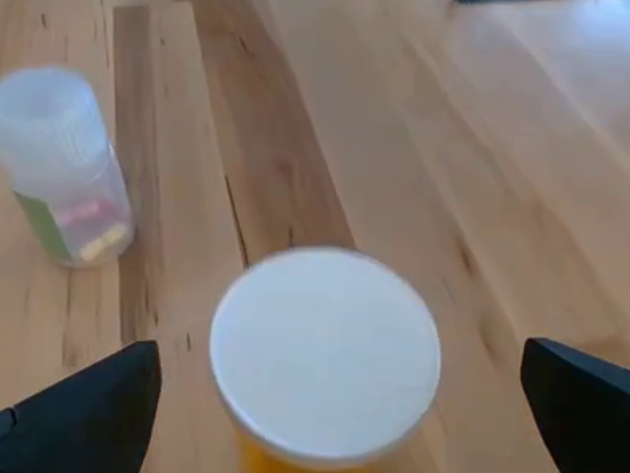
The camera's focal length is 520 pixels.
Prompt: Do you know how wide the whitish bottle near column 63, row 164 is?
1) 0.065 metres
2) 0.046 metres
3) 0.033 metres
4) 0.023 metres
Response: 3

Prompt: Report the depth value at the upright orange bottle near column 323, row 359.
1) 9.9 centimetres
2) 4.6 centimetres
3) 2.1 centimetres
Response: 1

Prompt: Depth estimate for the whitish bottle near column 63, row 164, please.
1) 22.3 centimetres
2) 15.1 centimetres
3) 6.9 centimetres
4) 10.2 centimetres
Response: 2

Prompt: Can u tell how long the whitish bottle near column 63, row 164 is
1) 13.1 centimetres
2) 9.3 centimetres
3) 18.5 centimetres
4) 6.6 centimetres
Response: 4

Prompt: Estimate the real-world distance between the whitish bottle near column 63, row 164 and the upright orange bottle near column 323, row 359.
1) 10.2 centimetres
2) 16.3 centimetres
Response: 1

